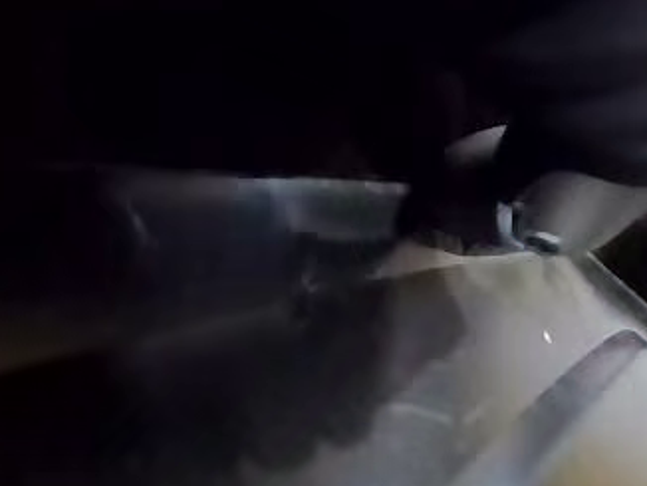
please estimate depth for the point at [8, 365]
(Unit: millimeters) about 74 millimeters
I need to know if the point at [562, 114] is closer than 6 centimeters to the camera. no
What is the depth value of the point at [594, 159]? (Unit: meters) about 0.090 meters
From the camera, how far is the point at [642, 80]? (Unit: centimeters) about 7.5 centimeters
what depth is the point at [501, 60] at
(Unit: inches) about 3.0 inches
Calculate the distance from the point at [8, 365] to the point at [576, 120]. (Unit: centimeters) about 7.7 centimeters
